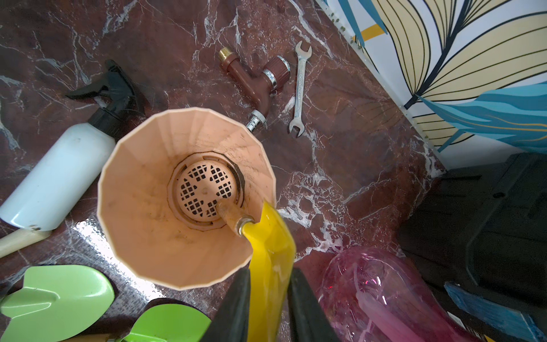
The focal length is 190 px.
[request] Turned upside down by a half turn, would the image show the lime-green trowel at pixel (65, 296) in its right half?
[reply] Yes.
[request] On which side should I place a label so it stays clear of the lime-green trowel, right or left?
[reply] Right.
